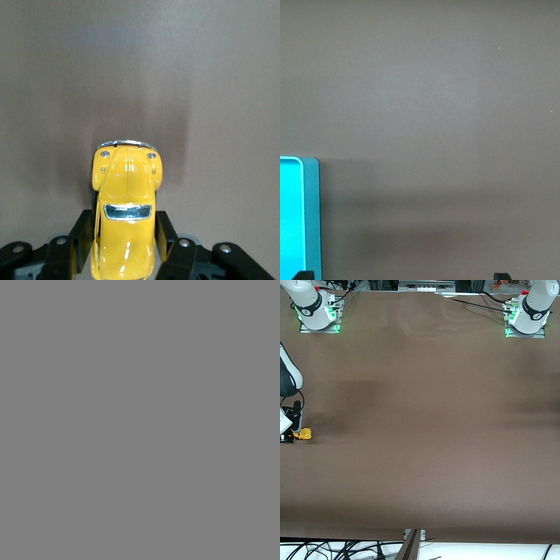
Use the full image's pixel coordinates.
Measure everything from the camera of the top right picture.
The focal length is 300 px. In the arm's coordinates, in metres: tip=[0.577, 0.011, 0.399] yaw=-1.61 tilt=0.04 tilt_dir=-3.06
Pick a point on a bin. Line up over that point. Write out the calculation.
Bin: pixel (312, 232)
Where the gripper would land: (417, 170)
Gap right in the picture: about -0.184 m
Gap up in the picture: about -0.095 m
Picture right, in the arm's axes = (cos(yaw), sin(yaw)) = (cos(-1.61), sin(-1.61)) = (-0.039, -0.999)
Picture up, in the arm's axes = (-sin(yaw), cos(yaw)) = (0.999, -0.039)
Move = gap right * picture right + gap up * picture up = -0.184 * (-0.039, -0.999) + (-0.095) * (0.999, -0.039) = (-0.088, 0.188) m
Goal = tip + move = (0.577, 0.011) + (-0.088, 0.188) = (0.489, 0.199) m
Length of the move = sqrt((-0.088)^2 + 0.188^2) = 0.208 m
Lined up already (within 0.02 m)? 0.208 >= 0.02, so no
